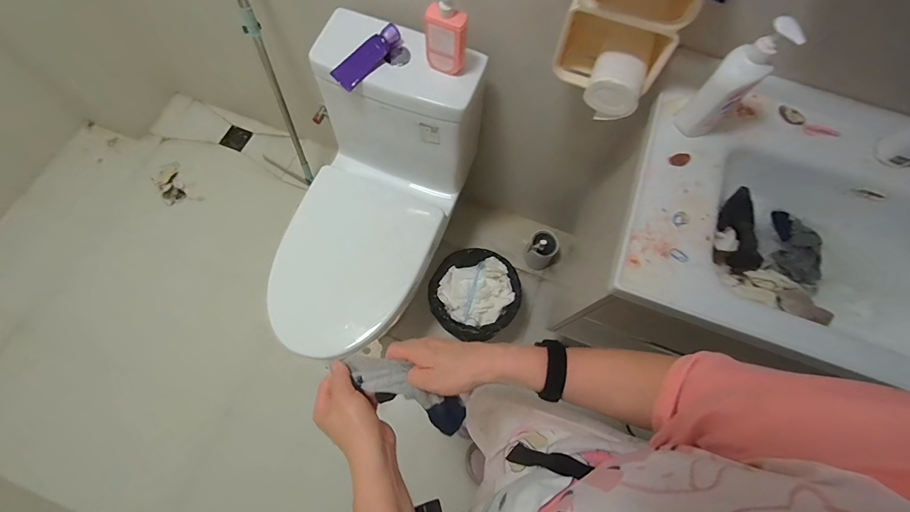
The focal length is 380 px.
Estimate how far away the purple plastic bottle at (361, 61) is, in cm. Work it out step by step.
Edge pixels: (338, 83), (399, 30)
Actual span ~ 16.6 cm
Apparent span = sqrt((399 - 338)**2 + (83 - 30)**2) = 81 px
Distance = focal length * actual span / apparent span = 380 * 16.6 / 81 = 77.9 cm
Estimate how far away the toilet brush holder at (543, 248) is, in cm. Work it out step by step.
Edge pixels: (541, 230), (541, 270)
Actual span ~ 14.4 cm
Apparent span = 270 - 230 = 40 px
Distance = focal length * actual span / apparent span = 380 * 14.4 / 40 = 136.8 cm
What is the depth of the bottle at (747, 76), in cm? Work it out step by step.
Edge pixels: (679, 130), (796, 20)
Actual span ~ 24.7 cm
Apparent span = sqrt((796 - 679)**2 + (130 - 20)**2) = 161 px
Distance = focal length * actual span / apparent span = 380 * 24.7 / 161 = 58.3 cm
